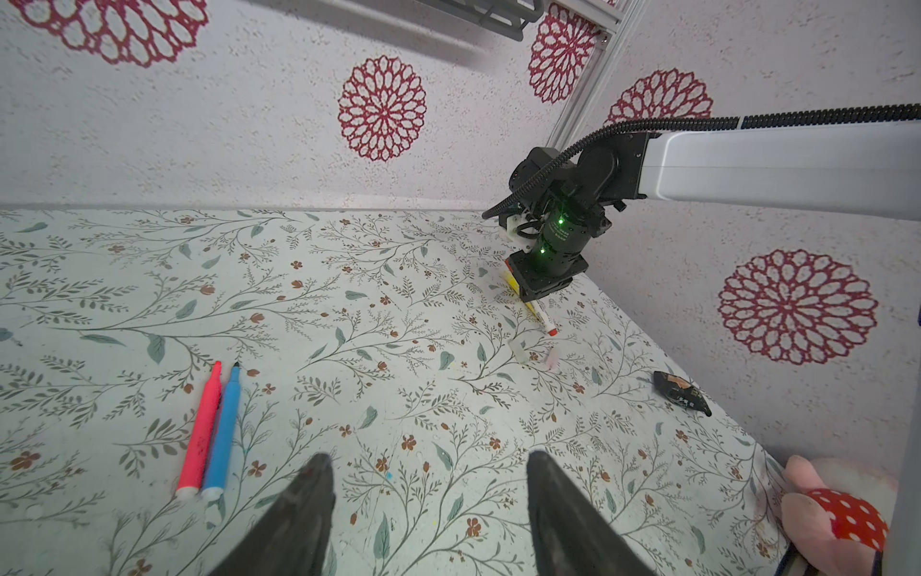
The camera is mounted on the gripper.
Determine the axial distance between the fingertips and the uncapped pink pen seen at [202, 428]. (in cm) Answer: 14.7 cm
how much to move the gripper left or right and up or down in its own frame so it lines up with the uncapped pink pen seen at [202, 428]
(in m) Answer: left: 0.206 m and down: 0.152 m
